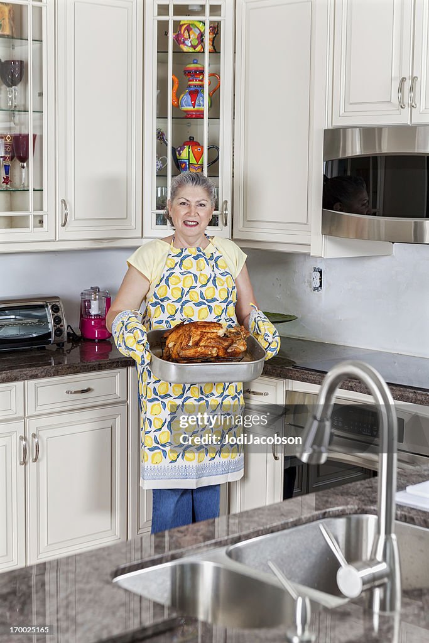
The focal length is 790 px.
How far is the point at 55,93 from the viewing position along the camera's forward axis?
9.48 ft

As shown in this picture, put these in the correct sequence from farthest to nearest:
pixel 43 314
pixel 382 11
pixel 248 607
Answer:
pixel 43 314 > pixel 382 11 > pixel 248 607

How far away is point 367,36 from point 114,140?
103cm

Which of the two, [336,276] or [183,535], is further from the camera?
[336,276]

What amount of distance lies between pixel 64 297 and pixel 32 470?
867 millimetres

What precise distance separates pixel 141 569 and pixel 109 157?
2.14 metres

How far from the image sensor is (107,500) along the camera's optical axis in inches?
118

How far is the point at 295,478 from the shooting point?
111 inches

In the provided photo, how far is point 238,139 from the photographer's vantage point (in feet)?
10.1

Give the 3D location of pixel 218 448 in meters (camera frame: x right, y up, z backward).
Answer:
(0.01, -0.43, -2.68)

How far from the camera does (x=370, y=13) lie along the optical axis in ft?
8.46

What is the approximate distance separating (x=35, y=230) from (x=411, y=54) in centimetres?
144

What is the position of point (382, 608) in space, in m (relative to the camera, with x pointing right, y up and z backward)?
(0.23, -0.39, -1.07)

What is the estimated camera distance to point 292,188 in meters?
2.93

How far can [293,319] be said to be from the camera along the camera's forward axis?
3.16m

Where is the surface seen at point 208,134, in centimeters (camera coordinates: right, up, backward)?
(-2, 74, -313)

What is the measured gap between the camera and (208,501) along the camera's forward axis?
2.69 m

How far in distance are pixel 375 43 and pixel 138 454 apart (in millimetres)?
1706

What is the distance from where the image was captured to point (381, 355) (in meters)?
2.99

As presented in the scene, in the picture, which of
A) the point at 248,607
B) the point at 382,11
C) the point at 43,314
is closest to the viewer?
the point at 248,607

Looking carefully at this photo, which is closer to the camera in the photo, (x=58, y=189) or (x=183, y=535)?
(x=183, y=535)

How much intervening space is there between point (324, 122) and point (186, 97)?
63cm

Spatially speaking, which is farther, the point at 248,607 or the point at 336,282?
the point at 336,282
